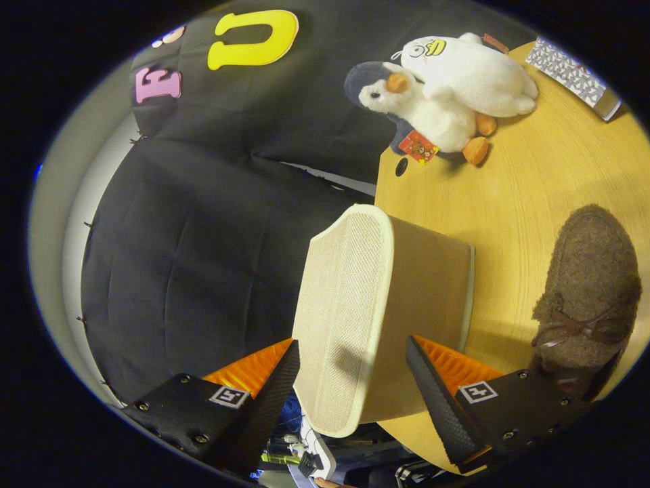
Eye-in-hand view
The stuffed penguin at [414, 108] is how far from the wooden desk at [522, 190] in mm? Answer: Around 178 mm
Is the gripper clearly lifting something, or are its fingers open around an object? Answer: Its fingers are open on either side of a beige fabric box, and it is not clearly lifting anything.
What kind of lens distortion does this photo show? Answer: Curved, fisheye-style distortion
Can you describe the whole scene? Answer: A two-fingered gripper with orange inner parts faces a beige fabric box at the edge of a light wooden desk. Two plush toys and a fuzzy brown slipper or shoe with a bow are also on the desk. Dark cloth hangs behind, with a yellow letter U and a pink letter F on it.
